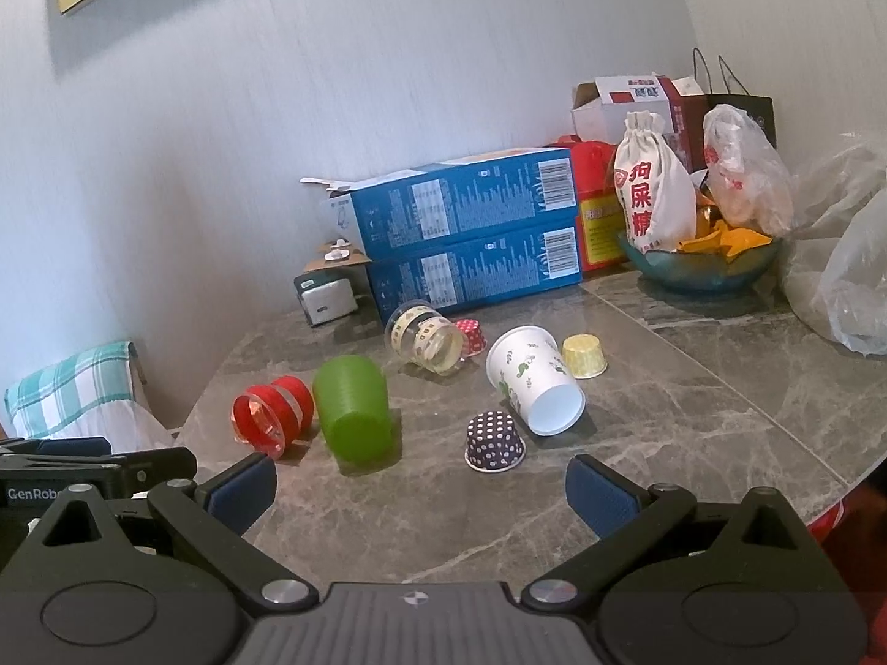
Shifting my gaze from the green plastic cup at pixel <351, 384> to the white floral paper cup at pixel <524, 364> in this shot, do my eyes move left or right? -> right
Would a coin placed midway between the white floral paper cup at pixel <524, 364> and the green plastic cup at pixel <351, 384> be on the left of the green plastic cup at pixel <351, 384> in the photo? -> no
